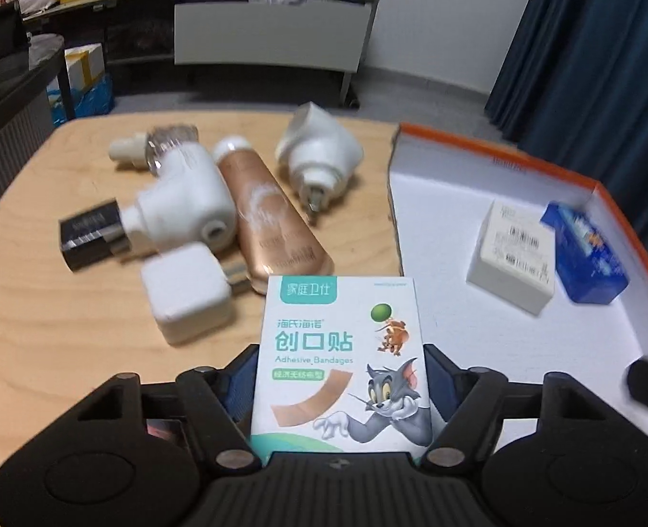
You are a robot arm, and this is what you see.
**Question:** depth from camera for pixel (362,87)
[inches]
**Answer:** Looks like 56.2 in.

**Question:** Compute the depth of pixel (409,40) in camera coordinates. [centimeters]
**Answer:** 137.1 cm, roughly.

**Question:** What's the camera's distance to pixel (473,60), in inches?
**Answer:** 55.7 in.

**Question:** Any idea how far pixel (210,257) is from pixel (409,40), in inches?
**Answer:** 64.1 in or so.

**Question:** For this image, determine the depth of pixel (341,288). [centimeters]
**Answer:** Roughly 16.5 cm.

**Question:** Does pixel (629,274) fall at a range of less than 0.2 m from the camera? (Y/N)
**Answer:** N

